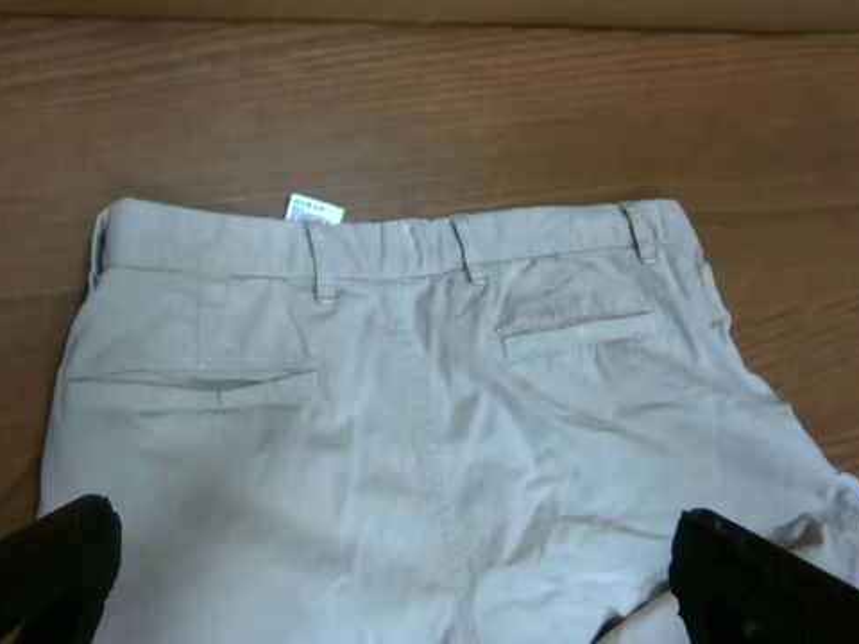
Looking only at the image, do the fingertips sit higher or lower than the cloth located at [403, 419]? lower
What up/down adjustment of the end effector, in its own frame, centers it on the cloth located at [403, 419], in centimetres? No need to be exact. down by 16
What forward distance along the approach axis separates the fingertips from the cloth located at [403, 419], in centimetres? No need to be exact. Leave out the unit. 25
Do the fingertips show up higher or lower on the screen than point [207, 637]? higher
